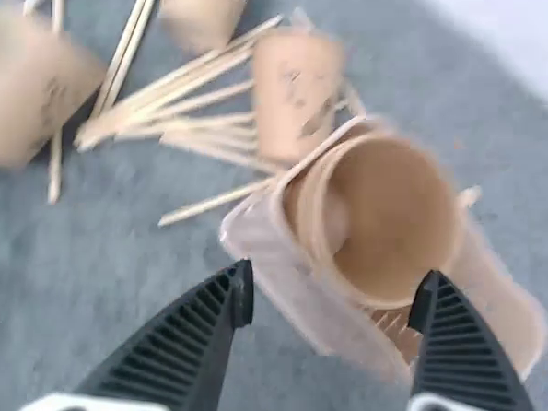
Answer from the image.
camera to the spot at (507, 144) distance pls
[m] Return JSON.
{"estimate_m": 0.426}

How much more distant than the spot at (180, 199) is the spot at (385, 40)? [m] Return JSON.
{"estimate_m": 0.085}

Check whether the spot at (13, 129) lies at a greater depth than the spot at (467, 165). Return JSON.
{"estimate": false}

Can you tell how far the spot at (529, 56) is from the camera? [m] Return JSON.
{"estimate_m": 0.438}

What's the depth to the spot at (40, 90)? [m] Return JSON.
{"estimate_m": 0.258}

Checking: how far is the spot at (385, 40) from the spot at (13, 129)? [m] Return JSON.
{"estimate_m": 0.327}

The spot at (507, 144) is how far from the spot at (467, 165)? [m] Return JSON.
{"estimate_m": 0.059}

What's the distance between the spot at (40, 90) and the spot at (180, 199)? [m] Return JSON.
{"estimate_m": 0.114}

